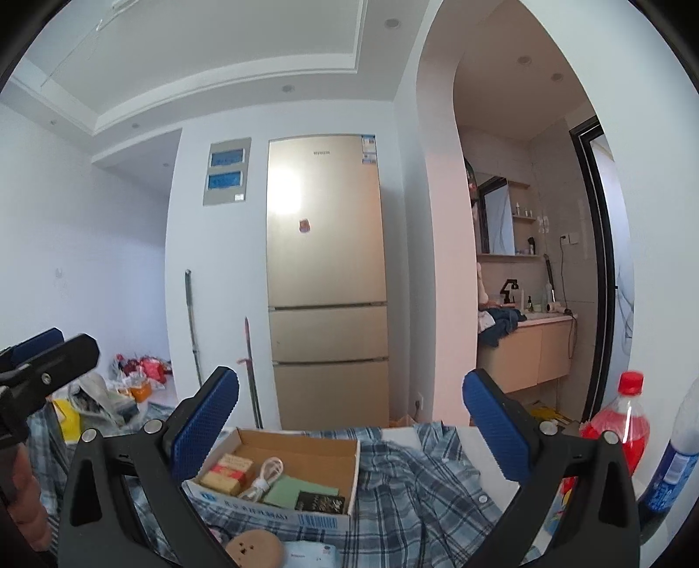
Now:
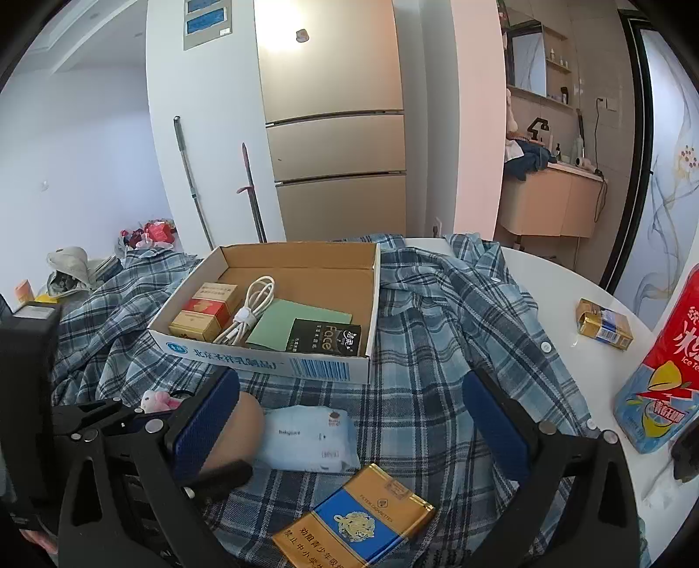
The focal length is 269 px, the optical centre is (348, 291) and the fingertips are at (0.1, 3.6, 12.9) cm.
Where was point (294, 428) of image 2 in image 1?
[301, 553]
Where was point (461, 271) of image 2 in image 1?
[417, 458]
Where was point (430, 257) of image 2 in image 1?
[396, 449]
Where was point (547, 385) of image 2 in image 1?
[473, 523]
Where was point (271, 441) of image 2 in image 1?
[286, 559]
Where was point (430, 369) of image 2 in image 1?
[392, 522]
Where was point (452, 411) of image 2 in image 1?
[405, 544]
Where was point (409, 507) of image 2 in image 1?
out of view
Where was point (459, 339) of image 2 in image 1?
[413, 502]
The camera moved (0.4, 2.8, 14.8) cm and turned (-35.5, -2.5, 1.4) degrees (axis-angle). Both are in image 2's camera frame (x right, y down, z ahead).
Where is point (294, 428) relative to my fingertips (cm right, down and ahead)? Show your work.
Same point in image 1: (301, 553)
Lens distortion: too large to triangulate
Depth ≈ 16.0 cm
Right of the camera ≈ -3.6 cm
Down from the camera ≈ 9.1 cm
Offset = (right, down, depth) - fingertips = (-3.6, 9.1, 16.0) - (0.1, 3.6, 12.9) = (-3.7, 5.5, 3.1) cm
Would the fingertips close on that exact spot? no
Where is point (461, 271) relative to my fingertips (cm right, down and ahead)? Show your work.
Same point in image 1: (417, 458)
Lens distortion: too large to triangulate
Depth ≈ 27.4 cm
Right of the camera ≈ 12.3 cm
Down from the camera ≈ -2.3 cm
Offset = (right, down, depth) - fingertips = (12.3, -2.3, 27.4) - (0.1, 3.6, 12.9) = (12.2, -5.9, 14.5) cm
Would the fingertips close on that exact spot? no
